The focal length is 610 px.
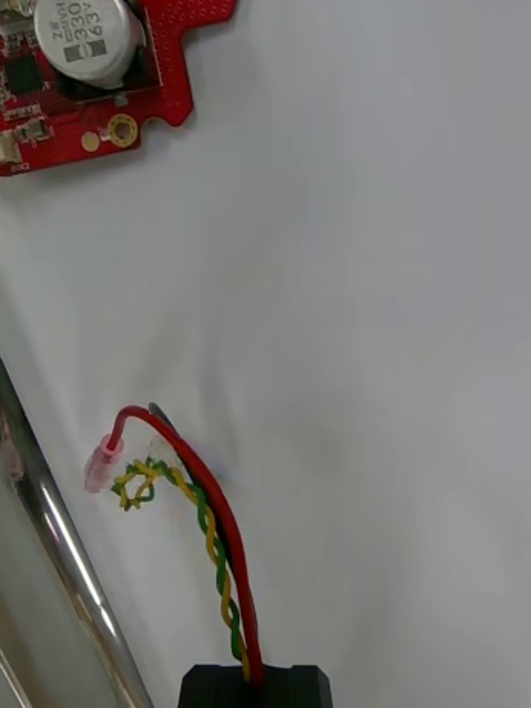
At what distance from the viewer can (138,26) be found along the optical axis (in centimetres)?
11.1

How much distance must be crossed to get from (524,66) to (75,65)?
7.9 cm

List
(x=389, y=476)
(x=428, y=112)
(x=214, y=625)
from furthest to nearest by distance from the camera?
(x=214, y=625) > (x=389, y=476) > (x=428, y=112)

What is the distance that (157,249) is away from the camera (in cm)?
13.3

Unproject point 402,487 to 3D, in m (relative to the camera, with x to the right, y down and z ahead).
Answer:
(0.032, 0.031, 0.139)

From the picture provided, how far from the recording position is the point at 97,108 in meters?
0.12

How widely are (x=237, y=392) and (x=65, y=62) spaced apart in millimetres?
73

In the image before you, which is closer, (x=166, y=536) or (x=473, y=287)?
(x=473, y=287)

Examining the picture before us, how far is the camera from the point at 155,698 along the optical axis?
0.17 meters

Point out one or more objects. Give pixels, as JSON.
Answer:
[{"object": "twisted red-yellow cable", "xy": [224, 559]}]

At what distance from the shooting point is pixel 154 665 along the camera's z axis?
168 millimetres

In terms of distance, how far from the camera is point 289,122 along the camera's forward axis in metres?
0.12

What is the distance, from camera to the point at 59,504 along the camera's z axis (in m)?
0.16

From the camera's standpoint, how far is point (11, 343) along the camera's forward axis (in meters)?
0.15

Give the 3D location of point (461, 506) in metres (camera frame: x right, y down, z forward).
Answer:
(0.045, 0.035, 0.137)

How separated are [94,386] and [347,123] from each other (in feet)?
0.27

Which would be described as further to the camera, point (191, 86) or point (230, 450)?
point (230, 450)
